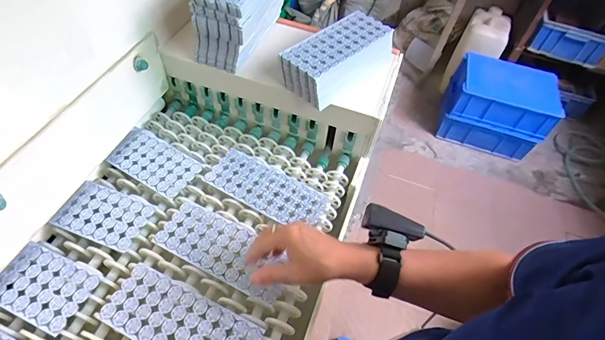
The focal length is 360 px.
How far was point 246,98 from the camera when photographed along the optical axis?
0.66 m

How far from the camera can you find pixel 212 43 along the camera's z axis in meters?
0.60

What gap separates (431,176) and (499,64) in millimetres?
595

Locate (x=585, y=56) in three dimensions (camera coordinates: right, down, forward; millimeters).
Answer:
(1212, -488, 1545)

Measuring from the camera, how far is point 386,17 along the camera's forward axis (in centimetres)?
239.3

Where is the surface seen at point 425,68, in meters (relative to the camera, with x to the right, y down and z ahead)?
(0.749, -0.624, 2.203)

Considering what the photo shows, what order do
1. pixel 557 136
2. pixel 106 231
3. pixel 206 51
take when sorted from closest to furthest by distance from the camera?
pixel 106 231
pixel 206 51
pixel 557 136

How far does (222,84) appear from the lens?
2.150 feet

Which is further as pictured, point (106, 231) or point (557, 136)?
point (557, 136)

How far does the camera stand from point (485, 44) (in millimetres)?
1724

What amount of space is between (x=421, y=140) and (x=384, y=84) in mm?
1372

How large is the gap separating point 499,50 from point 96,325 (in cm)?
193.1

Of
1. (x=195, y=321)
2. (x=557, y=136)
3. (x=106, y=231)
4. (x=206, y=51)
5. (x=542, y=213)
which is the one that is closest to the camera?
(x=195, y=321)

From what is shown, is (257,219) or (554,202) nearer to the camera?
(257,219)

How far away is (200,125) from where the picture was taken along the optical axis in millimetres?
688

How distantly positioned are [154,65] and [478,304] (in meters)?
0.62

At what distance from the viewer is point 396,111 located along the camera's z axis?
6.562 ft

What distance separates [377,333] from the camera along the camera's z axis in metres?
1.31

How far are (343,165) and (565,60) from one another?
1485 millimetres

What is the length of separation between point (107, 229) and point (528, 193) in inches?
71.71

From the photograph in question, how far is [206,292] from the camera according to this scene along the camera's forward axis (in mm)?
511

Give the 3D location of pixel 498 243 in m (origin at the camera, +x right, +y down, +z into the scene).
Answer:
(0.917, 0.342, 1.682)
